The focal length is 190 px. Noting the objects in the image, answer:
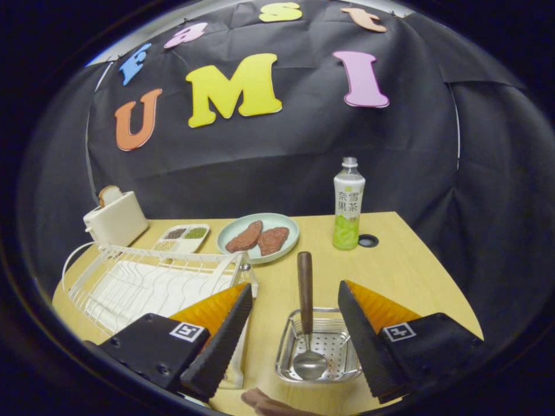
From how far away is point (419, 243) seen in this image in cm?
34.6

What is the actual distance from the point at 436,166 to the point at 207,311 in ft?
2.695

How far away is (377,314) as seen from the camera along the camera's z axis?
0.270ft

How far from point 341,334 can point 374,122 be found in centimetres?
66.1

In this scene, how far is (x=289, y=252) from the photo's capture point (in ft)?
1.342

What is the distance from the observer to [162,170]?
2.079 ft

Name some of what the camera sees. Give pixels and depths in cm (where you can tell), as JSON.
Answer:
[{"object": "metal basket", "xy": [288, 346]}, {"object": "table", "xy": [414, 266], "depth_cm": 28.4}]

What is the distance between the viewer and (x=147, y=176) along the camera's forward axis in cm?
64.7

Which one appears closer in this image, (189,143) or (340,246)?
(340,246)

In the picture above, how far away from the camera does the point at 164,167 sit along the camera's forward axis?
0.628m

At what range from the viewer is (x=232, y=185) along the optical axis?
0.640m

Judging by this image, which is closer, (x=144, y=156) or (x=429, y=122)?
(x=429, y=122)

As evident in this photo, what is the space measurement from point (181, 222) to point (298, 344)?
2.117 feet

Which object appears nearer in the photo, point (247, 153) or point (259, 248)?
point (259, 248)

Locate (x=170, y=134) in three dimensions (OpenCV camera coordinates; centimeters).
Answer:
(-41.7, -32.0, 57.2)

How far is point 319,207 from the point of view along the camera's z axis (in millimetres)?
641

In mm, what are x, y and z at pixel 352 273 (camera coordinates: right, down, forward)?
(138, 142, 309)

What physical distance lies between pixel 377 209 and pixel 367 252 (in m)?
0.330
